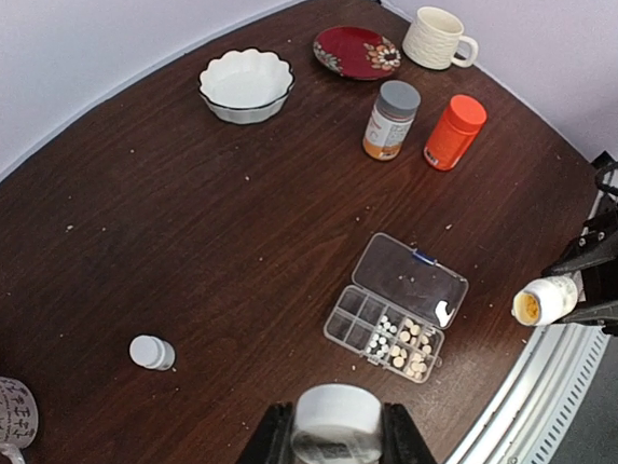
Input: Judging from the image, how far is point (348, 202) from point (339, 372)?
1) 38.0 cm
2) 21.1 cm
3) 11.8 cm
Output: 2
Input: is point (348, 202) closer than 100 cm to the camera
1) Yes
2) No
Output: 1
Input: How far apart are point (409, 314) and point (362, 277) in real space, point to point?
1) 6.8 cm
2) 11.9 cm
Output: 1
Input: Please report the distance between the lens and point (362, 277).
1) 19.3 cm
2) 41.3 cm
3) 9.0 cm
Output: 2
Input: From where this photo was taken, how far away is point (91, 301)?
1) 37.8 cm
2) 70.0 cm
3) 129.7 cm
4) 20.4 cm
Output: 1
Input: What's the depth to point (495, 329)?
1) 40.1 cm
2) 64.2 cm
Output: 1
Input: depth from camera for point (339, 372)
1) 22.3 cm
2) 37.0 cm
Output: 2
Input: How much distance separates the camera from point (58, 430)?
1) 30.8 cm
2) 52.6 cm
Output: 1
